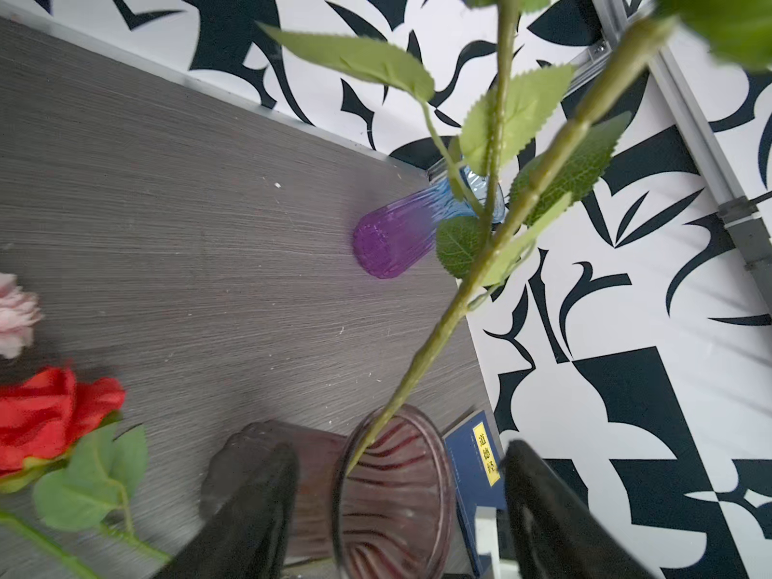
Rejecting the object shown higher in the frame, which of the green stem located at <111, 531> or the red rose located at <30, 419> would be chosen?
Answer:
the green stem
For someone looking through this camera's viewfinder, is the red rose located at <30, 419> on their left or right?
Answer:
left
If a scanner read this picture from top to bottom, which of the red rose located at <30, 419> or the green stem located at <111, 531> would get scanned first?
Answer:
the red rose
